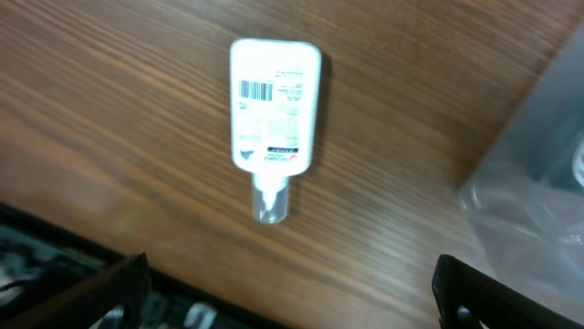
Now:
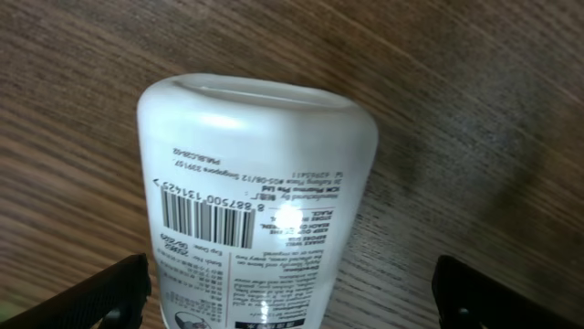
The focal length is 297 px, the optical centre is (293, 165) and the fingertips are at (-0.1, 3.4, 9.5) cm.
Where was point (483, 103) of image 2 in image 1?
[371, 43]
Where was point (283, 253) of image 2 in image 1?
[285, 104]
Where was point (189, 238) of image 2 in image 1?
[247, 99]
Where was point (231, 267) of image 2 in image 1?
[264, 112]
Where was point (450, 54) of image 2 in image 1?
[353, 23]
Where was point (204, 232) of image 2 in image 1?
[253, 95]
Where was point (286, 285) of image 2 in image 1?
[288, 123]
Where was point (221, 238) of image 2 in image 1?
[260, 96]
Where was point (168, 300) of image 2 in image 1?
[237, 140]
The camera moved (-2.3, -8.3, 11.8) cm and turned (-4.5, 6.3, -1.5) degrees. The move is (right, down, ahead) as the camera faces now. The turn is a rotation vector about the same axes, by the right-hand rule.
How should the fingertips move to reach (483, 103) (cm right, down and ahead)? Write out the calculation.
Same point in image 1: (371, 43)
Lens distortion: small
With the camera's turn undone = (371, 43) rotated by (4.5, -6.3, 1.5) degrees = (343, 20)
Parallax in x = 343 − 483 = -140 px
Pixels from centre = 343 − 293 = 50 px
Depth = (focal length × move right − pixels from centre × move ahead) / parallax = (297 × (-2.3) − 50 × 11.8) / (-140) = (-683.1 − 590) / (-140) = -1273.1 / (-140) = 9.1 cm
Right of the camera = (x − centre x) × depth / focal length = (483 − 293) × 9.1 / 297 = 5.8 cm
Down from the camera = (y − centre y) × depth / focal length = (103 − 165) × 9.1 / 297 = -1.9 cm
From the fingertips = (right, down, depth) − fingertips = (5.8, -1.9, 9.1) − (-0.1, 3.4, 9.5) = (5.9, -5.3, -0.4) cm
Between the fingers? no
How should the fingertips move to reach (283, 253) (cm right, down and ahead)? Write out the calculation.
Same point in image 1: (285, 104)
Lens distortion: small
With the camera's turn undone = (285, 104) rotated by (4.5, -6.3, 1.5) degrees = (254, 78)
Parallax in y = 78 − 253 = -175 px
Pixels from centre = 78 − 165 = -87 px
Depth = (focal length × move down − pixels from centre × move ahead) / parallax = (297 × (-8.3) − (-87) × 11.8) / (-175) = (-2465.1 − (-1026.6)) / (-175) = -1438.5 / (-175) = 8.2 cm
Right of the camera = (x − centre x) × depth / focal length = (283 − 293) × 8.2 / 297 = -0.3 cm
Down from the camera = (y − centre y) × depth / focal length = (253 − 165) × 8.2 / 297 = 2.4 cm
From the fingertips = (right, down, depth) − fingertips = (-0.3, 2.4, 8.2) − (-0.1, 3.4, 9.5) = (-0.2, -1.0, -1.3) cm
Between the fingers? maybe
